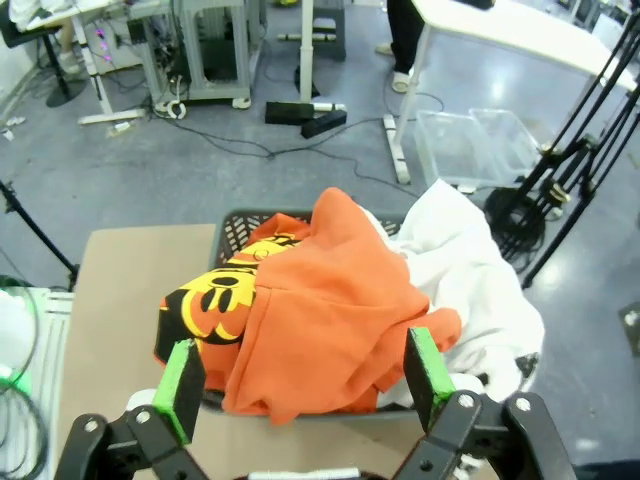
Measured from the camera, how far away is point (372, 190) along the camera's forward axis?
1.726m

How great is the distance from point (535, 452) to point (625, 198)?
2825 millimetres

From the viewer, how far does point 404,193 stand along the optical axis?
1730 millimetres

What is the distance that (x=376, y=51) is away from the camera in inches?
97.71

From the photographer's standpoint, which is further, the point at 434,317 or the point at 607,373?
the point at 607,373

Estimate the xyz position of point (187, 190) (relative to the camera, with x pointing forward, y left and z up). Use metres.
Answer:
(1.653, 0.638, 0.289)

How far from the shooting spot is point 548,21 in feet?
4.148

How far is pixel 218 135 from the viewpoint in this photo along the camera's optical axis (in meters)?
1.858

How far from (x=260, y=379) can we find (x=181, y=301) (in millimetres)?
77

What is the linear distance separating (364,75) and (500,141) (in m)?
1.001

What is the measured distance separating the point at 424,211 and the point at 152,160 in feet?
5.709

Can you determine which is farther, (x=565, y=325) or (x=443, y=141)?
(x=443, y=141)

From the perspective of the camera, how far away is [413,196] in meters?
1.729

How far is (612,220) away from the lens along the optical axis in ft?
5.844

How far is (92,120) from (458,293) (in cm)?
234.5

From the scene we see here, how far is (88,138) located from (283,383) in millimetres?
2260

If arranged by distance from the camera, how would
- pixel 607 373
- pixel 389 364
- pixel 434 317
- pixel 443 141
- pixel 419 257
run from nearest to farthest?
pixel 389 364
pixel 434 317
pixel 419 257
pixel 607 373
pixel 443 141

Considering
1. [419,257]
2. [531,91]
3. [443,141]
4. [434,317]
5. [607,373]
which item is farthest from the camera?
[531,91]

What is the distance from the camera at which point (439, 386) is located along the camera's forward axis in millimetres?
101

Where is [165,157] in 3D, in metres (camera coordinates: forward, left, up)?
(1.756, 0.815, 0.491)

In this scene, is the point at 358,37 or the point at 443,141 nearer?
the point at 443,141

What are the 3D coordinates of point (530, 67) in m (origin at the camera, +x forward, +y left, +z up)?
(2.277, -1.660, 1.449)

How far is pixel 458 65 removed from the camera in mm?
2455
